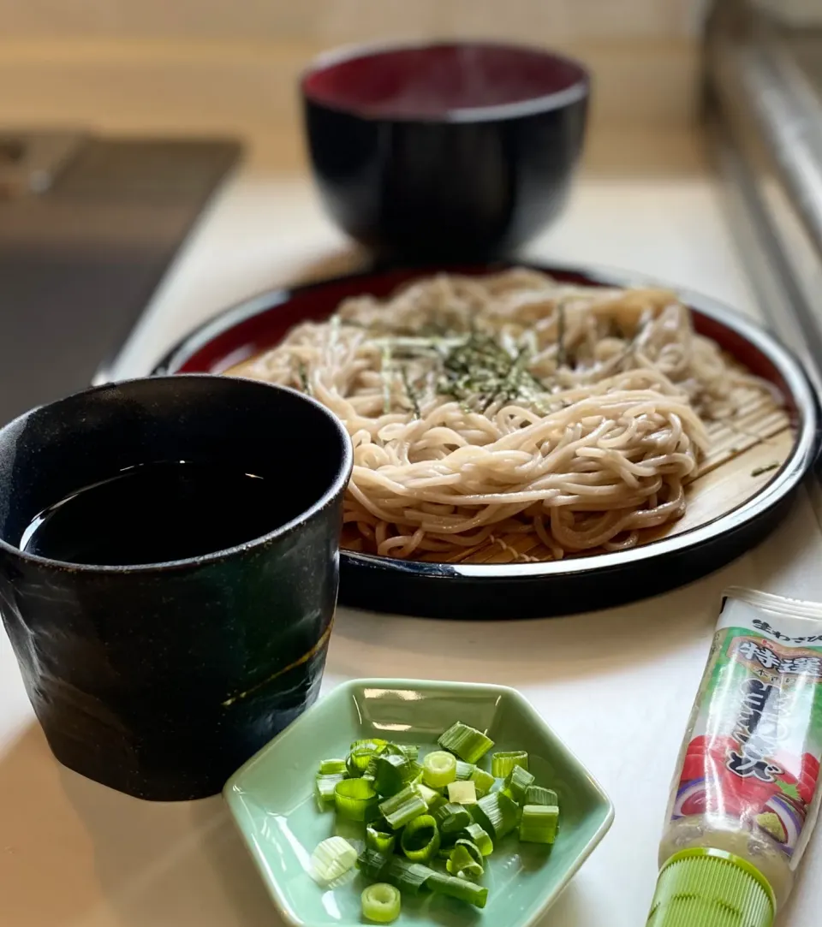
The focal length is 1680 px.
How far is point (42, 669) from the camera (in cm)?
46.8
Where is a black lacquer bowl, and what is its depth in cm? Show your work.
Pixel: (445, 145)
Edge pixels: (309, 147), (581, 139)
Size in pixels = sqrt((581 - 309)**2 + (147 - 139)**2) = 272 px
True size ~ 12.0 cm
Depth = focal length * true size / size in pixels = 1680 * 12.0 / 272 = 74.1 cm
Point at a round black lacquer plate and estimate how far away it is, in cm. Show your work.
Pixel: (577, 573)
Edge pixels: (159, 370), (786, 509)
Size in pixels = sqrt((786 - 159)**2 + (509 - 370)**2) = 642 px
True size ~ 21.0 cm
Depth = focal length * true size / size in pixels = 1680 * 21.0 / 642 = 55.0 cm
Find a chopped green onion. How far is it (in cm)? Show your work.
Pixel: (458, 888)
Edge pixels: (429, 878), (487, 898)
Size in pixels = sqrt((487 - 429)**2 + (898 - 878)**2) = 61 px
True size ~ 1.6 cm
Depth = focal length * true size / size in pixels = 1680 * 1.6 / 61 = 44.1 cm
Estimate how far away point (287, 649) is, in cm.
47.4
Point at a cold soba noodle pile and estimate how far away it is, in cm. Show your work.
Pixel: (512, 413)
Edge pixels: (241, 372), (772, 402)
Size in pixels = sqrt((772 - 241)**2 + (402 - 372)**2) = 532 px
True size ~ 18.9 cm
Depth = focal length * true size / size in pixels = 1680 * 18.9 / 532 = 59.7 cm
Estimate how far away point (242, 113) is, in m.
0.981
